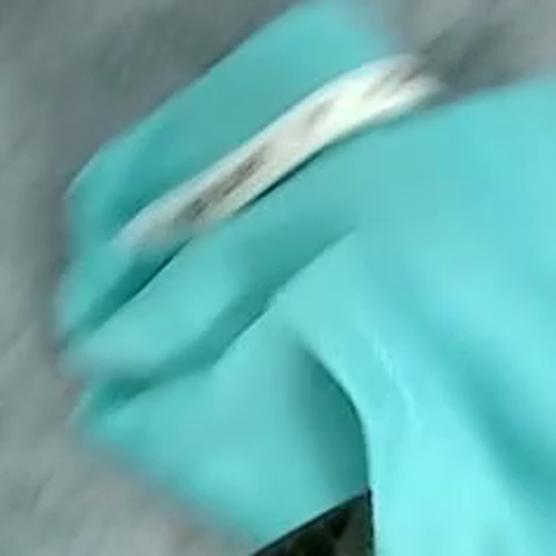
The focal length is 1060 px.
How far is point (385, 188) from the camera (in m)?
0.212
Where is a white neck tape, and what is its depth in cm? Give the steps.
Position in the image: (287, 144)
Endpoints: (120, 246), (420, 67)
Size in the image = sqrt((420 - 120)**2 + (246 - 67)**2) = 349 px
True size ~ 7.2 cm
Distance = focal length * true size / size in the image = 1060 * 7.2 / 349 = 21.9 cm
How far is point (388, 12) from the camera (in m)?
0.212
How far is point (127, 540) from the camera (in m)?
0.233
